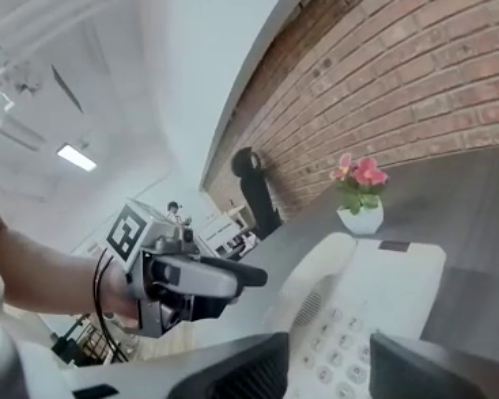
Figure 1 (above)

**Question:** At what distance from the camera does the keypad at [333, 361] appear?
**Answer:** about 137 mm

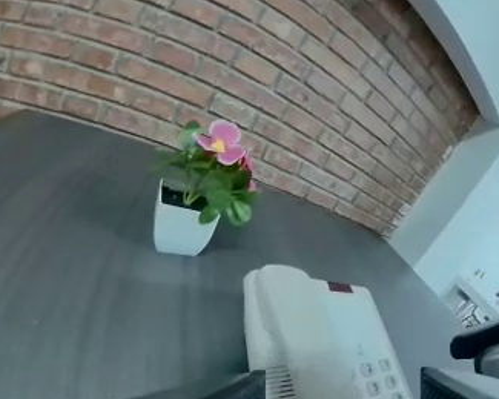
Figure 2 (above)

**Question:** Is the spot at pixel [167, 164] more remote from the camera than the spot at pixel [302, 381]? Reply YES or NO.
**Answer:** YES

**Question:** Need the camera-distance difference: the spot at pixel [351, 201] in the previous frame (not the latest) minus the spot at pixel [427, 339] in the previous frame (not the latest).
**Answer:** about 205 mm

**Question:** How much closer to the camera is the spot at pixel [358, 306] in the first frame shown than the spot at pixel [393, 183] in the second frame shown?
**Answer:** 599 mm

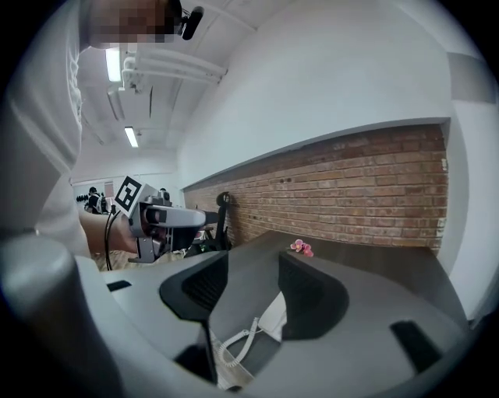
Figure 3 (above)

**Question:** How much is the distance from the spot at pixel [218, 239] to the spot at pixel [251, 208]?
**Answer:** about 544 mm

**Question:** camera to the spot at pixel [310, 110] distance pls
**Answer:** about 569 mm

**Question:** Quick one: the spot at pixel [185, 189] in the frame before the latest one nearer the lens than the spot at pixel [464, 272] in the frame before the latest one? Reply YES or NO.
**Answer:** YES

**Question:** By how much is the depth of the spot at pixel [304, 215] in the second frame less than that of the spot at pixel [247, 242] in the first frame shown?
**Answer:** 1577 mm

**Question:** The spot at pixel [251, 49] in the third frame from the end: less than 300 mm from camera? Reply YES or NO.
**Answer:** NO

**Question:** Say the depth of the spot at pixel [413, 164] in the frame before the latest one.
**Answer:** about 731 mm

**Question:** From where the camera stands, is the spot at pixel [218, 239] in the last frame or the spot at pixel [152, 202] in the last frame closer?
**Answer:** the spot at pixel [152, 202] in the last frame

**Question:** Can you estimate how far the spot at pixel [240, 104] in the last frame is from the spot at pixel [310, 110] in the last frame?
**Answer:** about 763 mm

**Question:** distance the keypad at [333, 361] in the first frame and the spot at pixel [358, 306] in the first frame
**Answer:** about 59 mm

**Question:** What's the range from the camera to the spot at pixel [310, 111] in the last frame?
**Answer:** about 570 mm

